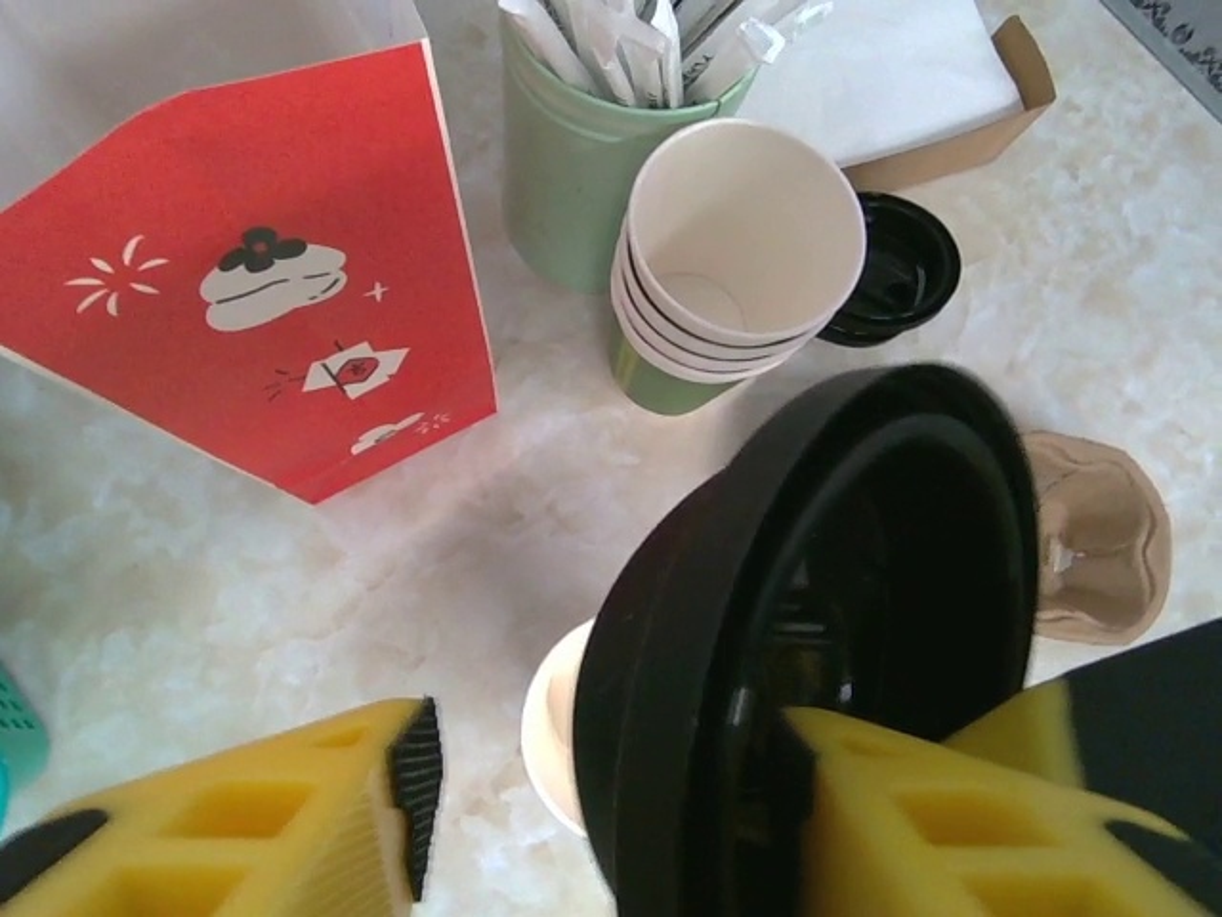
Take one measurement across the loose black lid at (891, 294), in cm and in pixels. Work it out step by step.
Real size ≈ 8.0 cm
Opposite edges: (878, 342), (917, 207)
Size in the image = √((917 − 878)² + (342 − 207)²) = 141 px
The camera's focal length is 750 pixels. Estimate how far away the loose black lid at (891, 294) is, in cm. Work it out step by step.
Distance = focal length × real size / size in the image = 750 × 8.0 / 141 = 42.6 cm
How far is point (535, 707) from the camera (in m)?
0.279
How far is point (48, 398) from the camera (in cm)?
38.3
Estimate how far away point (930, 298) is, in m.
0.398
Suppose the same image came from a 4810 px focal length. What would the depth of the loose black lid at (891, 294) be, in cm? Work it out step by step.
Distance = focal length × real size / size in the image = 4810 × 8.0 / 141 = 272.9 cm
